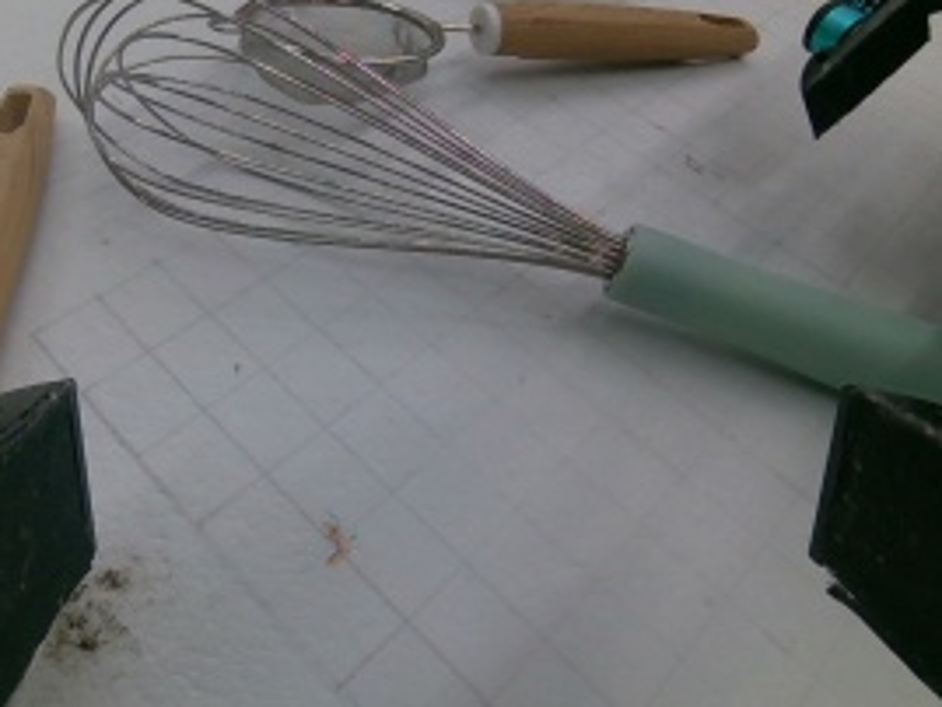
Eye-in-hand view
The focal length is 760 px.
Depth estimate for the wooden handle at pixel [558, 29], please. No need to be exact. Tell me briefly. Depth: 11 inches.
i wonder if the wooden handle at pixel [558, 29] is wider than 2 inches No.
